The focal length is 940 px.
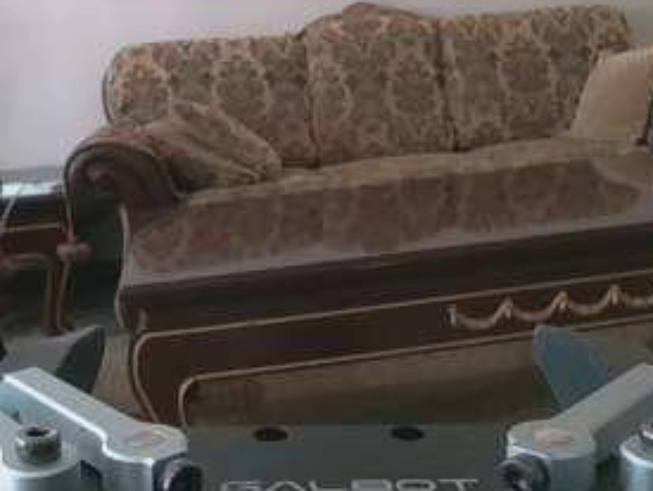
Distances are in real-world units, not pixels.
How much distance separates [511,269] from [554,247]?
0.090 meters

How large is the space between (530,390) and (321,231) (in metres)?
0.759

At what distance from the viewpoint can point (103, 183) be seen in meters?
2.869

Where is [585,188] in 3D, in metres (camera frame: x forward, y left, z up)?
(2.229, -0.603, 0.138)

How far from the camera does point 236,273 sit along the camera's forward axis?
5.662ft

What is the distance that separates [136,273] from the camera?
1779 millimetres

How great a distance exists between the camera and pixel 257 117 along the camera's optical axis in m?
3.481

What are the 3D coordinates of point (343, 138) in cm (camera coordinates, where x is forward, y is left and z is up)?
(354.5, -6.1, 41.0)

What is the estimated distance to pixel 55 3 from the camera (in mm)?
3603

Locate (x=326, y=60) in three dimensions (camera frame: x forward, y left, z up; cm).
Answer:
(354.9, 0.1, 71.4)

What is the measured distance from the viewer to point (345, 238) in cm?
192.8

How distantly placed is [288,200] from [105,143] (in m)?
0.752

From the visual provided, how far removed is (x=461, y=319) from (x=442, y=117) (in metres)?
1.877

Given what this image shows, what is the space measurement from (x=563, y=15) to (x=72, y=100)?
1984 mm

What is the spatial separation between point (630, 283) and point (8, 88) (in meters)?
2.655

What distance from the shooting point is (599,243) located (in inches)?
72.51

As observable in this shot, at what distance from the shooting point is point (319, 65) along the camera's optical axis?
3.551m

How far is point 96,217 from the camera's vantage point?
323.7 cm
